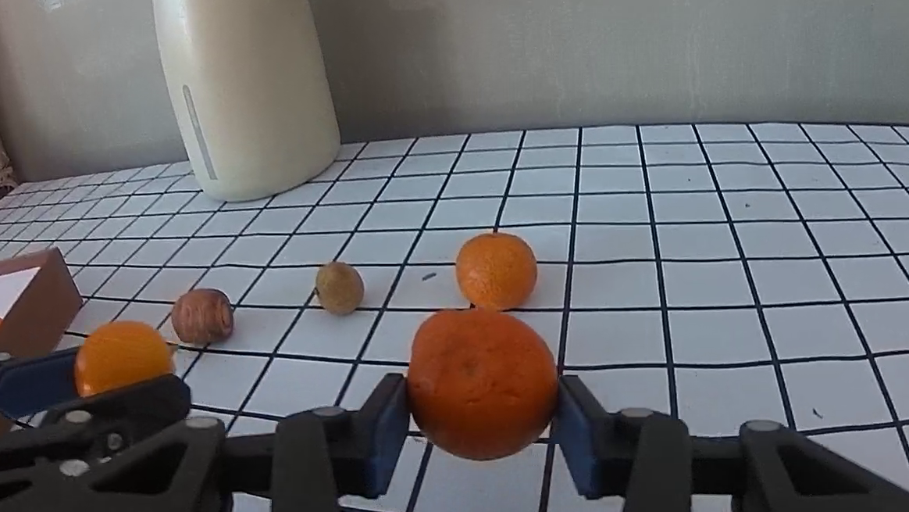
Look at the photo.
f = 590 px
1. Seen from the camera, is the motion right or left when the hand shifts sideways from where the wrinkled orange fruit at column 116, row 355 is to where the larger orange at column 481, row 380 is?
right
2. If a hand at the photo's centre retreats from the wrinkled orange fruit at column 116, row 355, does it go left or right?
right
